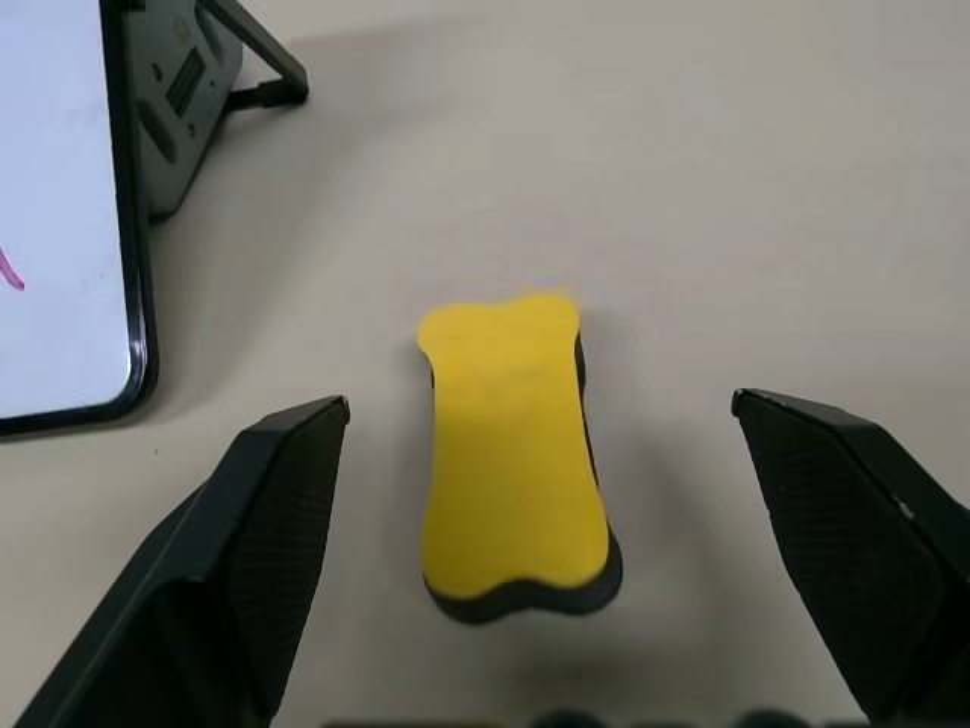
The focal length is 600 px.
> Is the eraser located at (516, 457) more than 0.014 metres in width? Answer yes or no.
Yes.
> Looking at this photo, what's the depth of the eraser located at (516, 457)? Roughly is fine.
11 centimetres.
